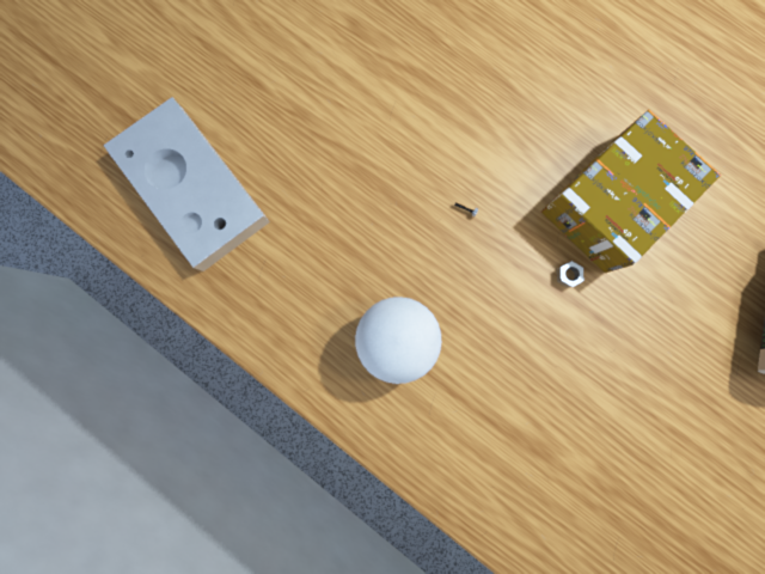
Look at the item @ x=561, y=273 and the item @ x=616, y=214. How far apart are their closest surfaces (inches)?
0.5
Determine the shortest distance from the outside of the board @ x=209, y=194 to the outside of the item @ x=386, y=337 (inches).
4.0
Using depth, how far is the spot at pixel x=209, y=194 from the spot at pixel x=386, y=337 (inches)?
6.6
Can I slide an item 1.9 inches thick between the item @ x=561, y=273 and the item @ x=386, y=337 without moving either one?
yes
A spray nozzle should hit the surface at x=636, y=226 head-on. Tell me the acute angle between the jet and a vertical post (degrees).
0
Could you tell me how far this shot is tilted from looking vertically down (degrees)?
7
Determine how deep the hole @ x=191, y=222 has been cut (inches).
0.3
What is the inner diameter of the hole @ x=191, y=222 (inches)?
0.6
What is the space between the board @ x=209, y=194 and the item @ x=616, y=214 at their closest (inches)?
8.1
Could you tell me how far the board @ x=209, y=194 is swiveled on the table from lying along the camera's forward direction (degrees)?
38
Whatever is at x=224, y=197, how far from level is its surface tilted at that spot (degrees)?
0
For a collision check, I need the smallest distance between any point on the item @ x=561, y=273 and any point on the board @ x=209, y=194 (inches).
8.6
